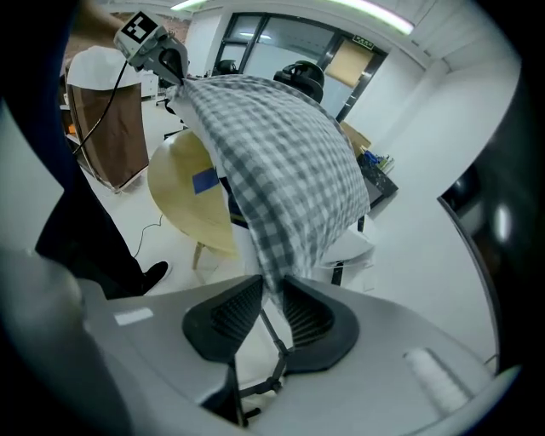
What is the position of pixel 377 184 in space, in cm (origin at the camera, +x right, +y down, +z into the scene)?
(96.4, -27.2, 98.8)

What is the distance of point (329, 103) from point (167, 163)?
288.1 cm

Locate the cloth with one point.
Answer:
(272,146)

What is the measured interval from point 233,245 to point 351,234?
0.842m

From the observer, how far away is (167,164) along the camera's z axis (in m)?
0.260

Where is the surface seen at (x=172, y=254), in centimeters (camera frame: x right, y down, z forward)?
(-67.4, 27.1, 70.8)

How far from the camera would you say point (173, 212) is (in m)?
0.212

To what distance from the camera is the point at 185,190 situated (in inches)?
9.70

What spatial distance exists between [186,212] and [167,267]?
0.707 m

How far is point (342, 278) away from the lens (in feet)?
3.232

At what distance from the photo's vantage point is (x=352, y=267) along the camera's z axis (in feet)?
3.175

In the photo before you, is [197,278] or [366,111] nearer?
[197,278]

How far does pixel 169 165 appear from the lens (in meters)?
0.262

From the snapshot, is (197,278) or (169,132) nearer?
(197,278)

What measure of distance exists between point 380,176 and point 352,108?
1.576 meters

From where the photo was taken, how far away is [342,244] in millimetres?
893

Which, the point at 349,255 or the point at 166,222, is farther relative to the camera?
the point at 349,255

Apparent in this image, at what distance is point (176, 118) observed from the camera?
1.652 meters
